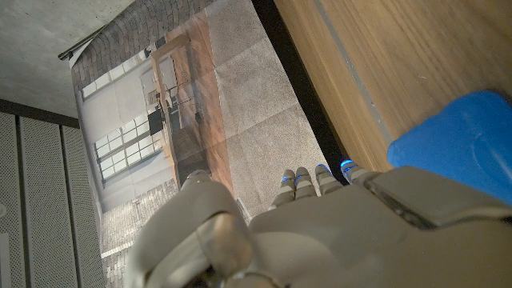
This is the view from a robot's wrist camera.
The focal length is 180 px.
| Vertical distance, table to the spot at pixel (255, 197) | 27 cm |
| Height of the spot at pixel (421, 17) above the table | 0 cm |
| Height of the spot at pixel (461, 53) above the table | 0 cm |
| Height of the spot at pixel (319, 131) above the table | 4 cm |
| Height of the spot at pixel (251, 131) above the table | 22 cm |
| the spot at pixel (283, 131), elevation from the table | 13 cm |
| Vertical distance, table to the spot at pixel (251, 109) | 19 cm |
